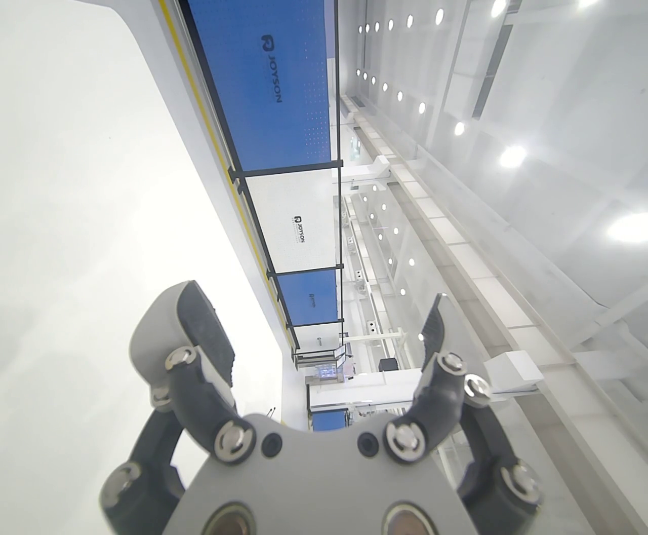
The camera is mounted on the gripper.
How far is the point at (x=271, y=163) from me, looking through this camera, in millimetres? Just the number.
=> 2139
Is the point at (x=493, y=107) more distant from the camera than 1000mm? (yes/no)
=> yes
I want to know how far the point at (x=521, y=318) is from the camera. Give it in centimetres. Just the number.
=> 288.6
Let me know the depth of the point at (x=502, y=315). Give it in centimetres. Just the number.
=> 295.1
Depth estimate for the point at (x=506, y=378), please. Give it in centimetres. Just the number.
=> 258.2
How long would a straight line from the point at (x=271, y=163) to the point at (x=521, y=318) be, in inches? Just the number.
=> 136.8
